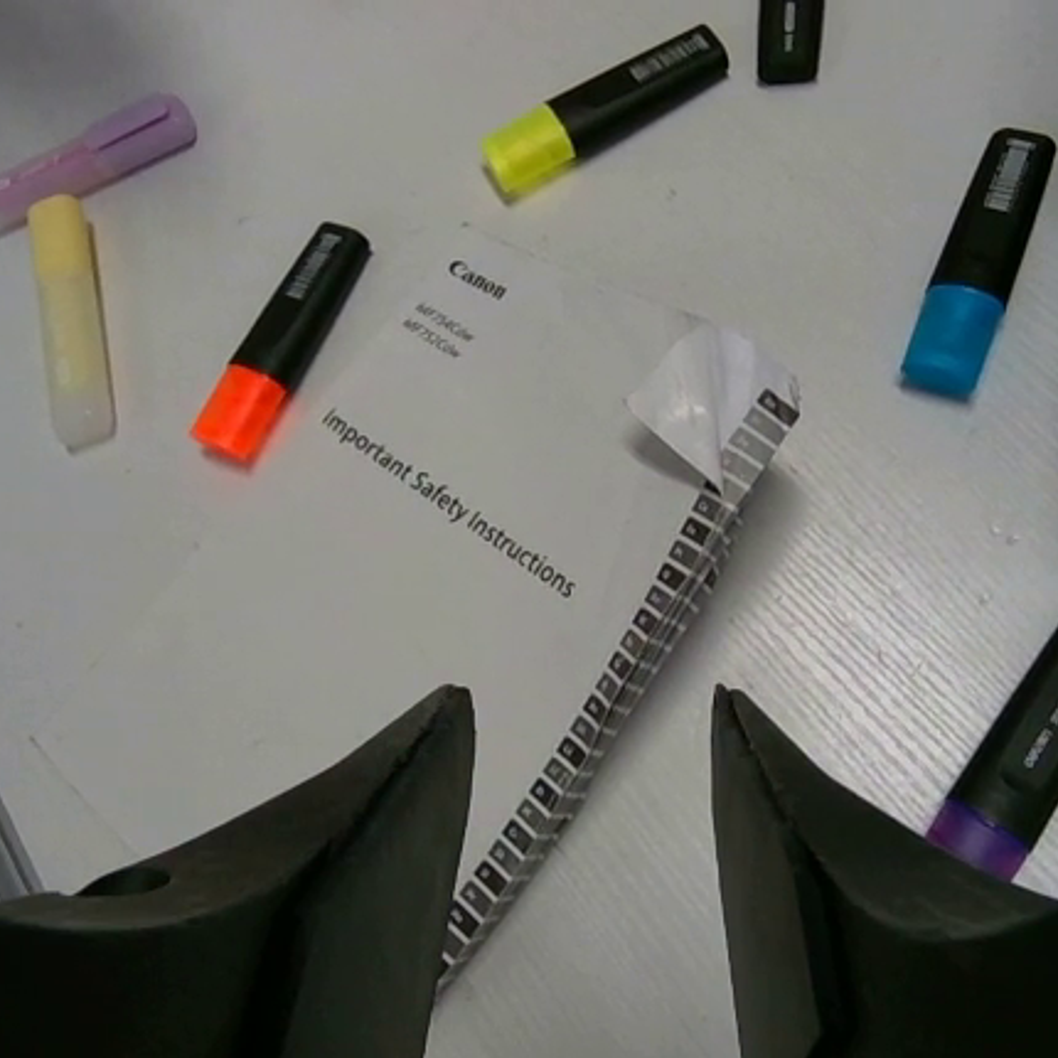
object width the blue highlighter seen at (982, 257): 0.026 m
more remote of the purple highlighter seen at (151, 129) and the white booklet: the purple highlighter
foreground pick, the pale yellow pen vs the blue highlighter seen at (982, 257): the blue highlighter
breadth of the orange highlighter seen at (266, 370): 0.026 m
